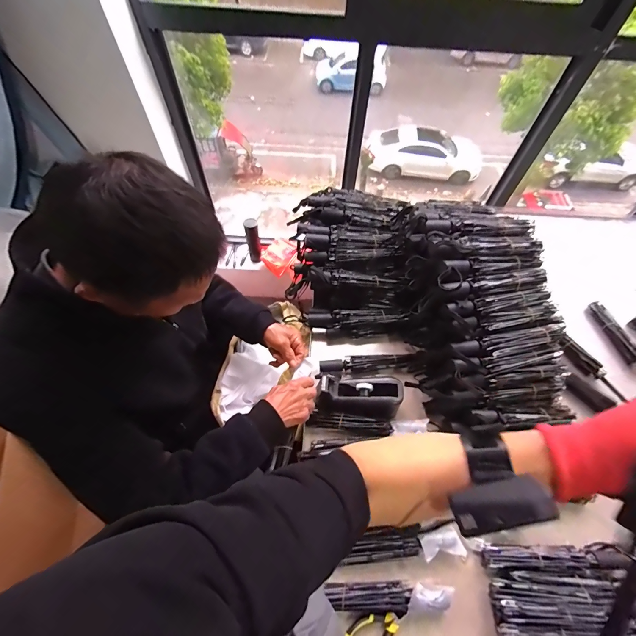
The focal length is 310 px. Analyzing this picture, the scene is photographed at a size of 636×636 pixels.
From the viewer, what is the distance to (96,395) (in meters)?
0.59

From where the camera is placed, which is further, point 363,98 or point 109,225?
point 363,98

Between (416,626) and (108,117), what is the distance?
5.323ft

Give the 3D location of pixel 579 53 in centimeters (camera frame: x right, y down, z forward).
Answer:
(73.8, -74.8, 88.2)

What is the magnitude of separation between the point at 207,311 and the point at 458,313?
1.886 feet

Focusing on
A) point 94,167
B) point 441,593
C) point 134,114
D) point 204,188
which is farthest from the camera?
point 204,188

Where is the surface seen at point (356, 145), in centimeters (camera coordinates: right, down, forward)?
(14.4, -64.2, 116.2)

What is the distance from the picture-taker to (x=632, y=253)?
1.10m

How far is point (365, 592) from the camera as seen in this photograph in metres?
0.58

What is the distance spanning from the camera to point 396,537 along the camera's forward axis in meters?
0.62

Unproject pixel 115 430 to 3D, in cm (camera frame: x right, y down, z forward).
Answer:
(-40.9, 22.9, 63.3)

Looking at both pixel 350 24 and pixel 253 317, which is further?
pixel 350 24

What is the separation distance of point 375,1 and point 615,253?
3.702 feet

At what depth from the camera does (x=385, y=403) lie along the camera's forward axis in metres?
0.70

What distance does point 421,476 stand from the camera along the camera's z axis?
0.28 m

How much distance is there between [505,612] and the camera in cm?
56.0

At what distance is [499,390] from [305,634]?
572 mm

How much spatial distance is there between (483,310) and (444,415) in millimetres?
265

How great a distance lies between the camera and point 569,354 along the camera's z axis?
2.875 ft

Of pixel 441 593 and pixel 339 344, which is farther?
pixel 339 344

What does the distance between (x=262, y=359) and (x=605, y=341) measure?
97.7 cm

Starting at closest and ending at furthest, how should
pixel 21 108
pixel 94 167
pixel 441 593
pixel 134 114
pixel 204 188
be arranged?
pixel 94 167 → pixel 441 593 → pixel 21 108 → pixel 134 114 → pixel 204 188

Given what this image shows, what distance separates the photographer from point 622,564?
60.8 cm
